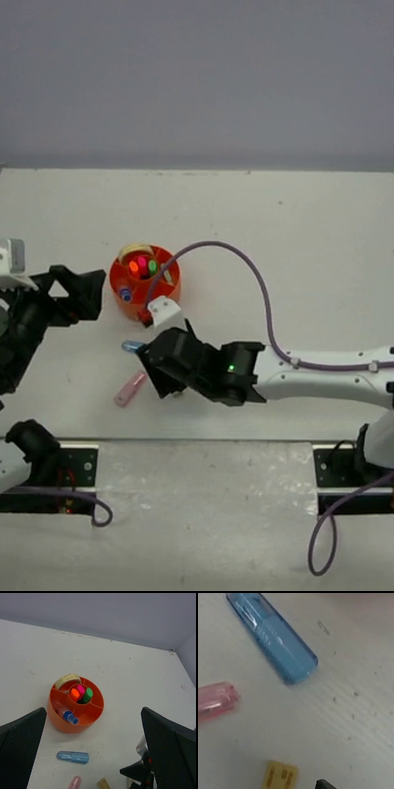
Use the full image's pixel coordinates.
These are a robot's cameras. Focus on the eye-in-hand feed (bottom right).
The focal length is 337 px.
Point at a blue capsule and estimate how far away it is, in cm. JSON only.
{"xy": [270, 630], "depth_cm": 22.9}
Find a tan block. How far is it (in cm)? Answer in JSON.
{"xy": [277, 785], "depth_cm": 23.5}
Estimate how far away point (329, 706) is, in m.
0.24
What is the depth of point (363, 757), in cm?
24.0
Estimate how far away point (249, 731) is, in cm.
24.6
